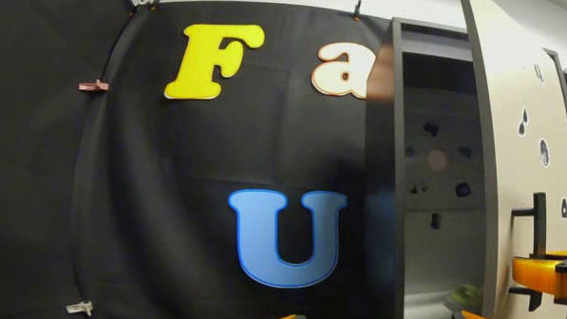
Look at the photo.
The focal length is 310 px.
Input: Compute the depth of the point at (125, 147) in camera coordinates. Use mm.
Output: Approx. 817 mm.
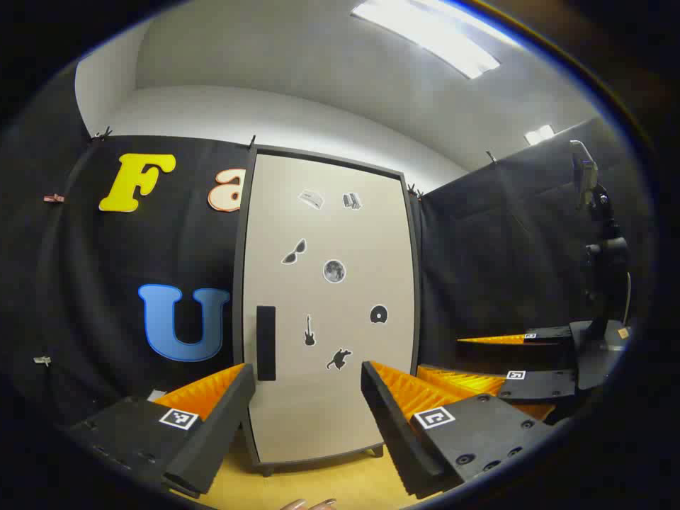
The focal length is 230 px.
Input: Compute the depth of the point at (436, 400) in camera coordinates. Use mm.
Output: Approx. 84 mm.
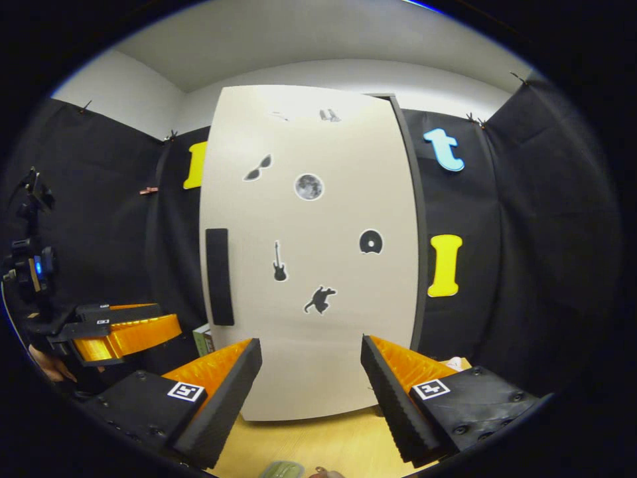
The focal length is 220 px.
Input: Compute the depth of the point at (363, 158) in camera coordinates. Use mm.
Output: Approx. 376 mm.
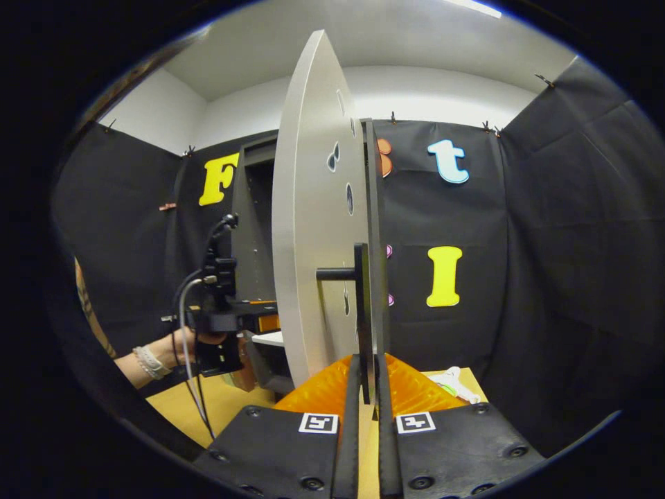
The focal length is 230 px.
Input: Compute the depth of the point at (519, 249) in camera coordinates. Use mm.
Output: Approx. 679 mm.
